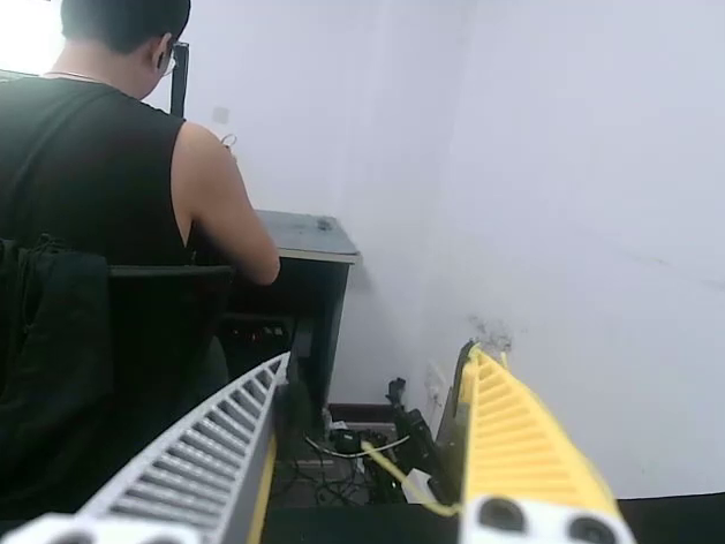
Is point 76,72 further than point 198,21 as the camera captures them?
No

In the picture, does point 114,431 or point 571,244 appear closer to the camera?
point 114,431

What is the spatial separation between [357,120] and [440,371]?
2.870 ft

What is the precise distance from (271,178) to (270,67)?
361 millimetres

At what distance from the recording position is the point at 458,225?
1618 millimetres

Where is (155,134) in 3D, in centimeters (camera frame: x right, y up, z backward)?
(-28.0, 18.6, -70.1)

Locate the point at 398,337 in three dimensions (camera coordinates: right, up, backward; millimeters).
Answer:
(131, -240, -1930)

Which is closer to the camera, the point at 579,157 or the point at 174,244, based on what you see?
the point at 174,244

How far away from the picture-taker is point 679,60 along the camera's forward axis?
0.85 meters

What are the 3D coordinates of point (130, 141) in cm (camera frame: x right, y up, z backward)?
(-30.3, 17.1, -67.8)

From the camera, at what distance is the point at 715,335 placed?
2.535ft

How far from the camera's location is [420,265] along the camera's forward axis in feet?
6.08

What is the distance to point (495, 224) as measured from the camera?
1399 mm

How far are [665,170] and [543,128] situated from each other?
0.39 meters

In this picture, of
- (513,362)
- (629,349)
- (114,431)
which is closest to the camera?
(114,431)

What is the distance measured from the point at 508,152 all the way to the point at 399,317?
76.6 centimetres

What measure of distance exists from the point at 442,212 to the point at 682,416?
1.05 m

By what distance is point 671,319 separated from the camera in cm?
84.7

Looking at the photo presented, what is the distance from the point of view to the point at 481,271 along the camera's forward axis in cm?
145.3

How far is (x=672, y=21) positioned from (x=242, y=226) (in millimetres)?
782

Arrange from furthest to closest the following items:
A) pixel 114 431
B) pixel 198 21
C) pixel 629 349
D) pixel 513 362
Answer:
pixel 198 21
pixel 513 362
pixel 629 349
pixel 114 431

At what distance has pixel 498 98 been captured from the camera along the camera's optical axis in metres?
1.43

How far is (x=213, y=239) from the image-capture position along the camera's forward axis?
2.593ft
